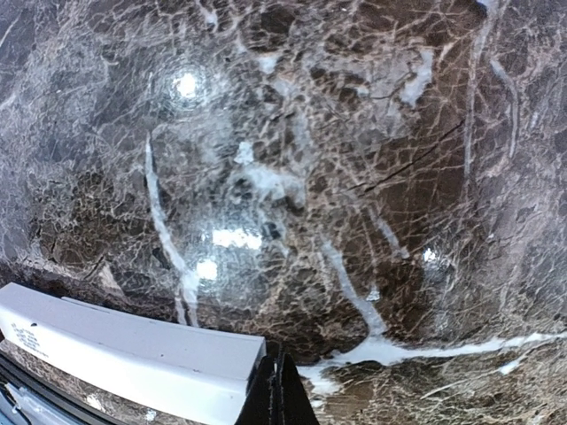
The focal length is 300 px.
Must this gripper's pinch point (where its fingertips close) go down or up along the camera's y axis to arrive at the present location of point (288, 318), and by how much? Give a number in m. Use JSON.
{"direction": "up", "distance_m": 0.018}

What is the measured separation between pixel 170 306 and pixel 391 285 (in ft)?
0.251

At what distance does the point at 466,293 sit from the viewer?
7.7 cm

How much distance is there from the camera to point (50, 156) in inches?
3.76

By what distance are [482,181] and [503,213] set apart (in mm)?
12

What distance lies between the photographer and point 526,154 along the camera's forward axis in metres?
0.061

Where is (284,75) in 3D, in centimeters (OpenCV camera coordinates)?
(0.2, -3.4, 7.0)

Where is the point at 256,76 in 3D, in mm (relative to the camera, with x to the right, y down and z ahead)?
(-5, -35, 72)

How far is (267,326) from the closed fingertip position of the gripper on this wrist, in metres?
0.015

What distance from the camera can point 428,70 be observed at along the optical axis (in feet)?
0.203

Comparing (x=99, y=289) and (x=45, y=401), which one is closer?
(x=99, y=289)

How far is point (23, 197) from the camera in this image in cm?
10.7

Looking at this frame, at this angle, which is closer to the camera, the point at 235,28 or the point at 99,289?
the point at 235,28

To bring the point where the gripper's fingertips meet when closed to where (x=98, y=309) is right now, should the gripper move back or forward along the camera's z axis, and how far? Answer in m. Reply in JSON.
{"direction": "forward", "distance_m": 0.018}

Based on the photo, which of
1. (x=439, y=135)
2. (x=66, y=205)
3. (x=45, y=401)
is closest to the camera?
(x=439, y=135)

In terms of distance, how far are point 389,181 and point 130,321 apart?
10.3 centimetres

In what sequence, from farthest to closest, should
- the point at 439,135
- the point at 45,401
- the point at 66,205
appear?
the point at 45,401 > the point at 66,205 > the point at 439,135

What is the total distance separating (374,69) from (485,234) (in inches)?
2.12

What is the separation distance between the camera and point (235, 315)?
9.8cm

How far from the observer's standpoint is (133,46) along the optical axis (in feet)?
0.246

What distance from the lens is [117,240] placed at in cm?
9.9

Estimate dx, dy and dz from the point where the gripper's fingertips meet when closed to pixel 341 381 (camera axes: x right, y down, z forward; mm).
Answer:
(24, 10, 5)

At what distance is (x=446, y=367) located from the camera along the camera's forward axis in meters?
0.088

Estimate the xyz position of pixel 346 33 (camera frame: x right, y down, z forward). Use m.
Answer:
(0.017, -0.044, 0.063)

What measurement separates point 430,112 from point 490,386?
4.25 inches

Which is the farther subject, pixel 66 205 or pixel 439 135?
pixel 66 205

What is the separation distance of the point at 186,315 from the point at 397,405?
9.0cm
